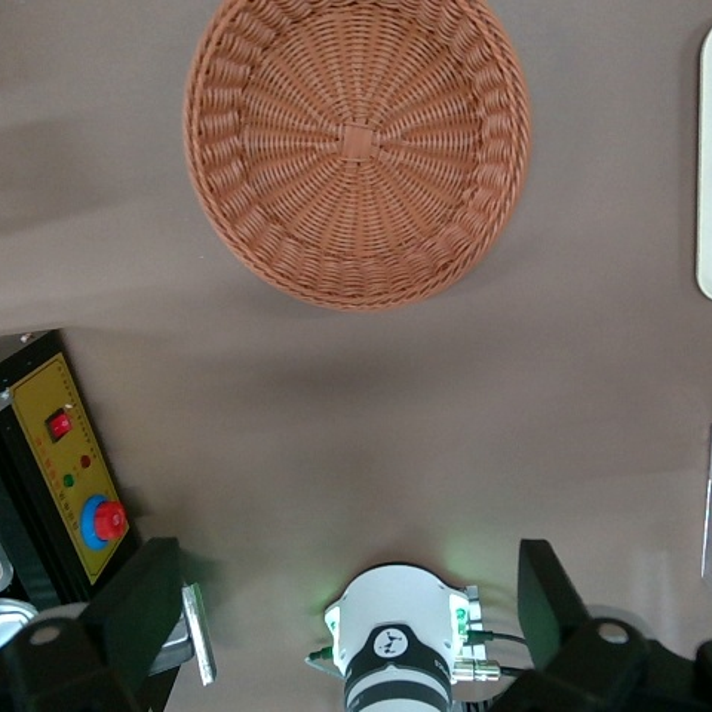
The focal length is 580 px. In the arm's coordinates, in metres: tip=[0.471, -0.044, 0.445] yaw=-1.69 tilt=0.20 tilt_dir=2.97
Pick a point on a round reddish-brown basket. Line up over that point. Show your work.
Round reddish-brown basket: at (358, 129)
Going straight down, the gripper lands at: (385, 261)
Offset right in the picture: about -0.022 m
Offset up in the picture: about 0.119 m
Picture right, in the arm's axes = (cos(yaw), sin(yaw)) = (cos(-1.69), sin(-1.69)) = (-0.119, -0.993)
Picture up, in the arm's axes = (-sin(yaw), cos(yaw)) = (0.993, -0.119)
Move = offset right * picture right + offset up * picture up = -0.022 * (-0.119, -0.993) + 0.119 * (0.993, -0.119) = (0.121, 0.008) m
Goal = tip + move = (0.471, -0.044) + (0.121, 0.008) = (0.592, -0.036) m
Length of the move = sqrt(0.121^2 + 0.008^2) = 0.121 m
Lined up before the move (within 0.02 m)? 0.121 >= 0.02, so no
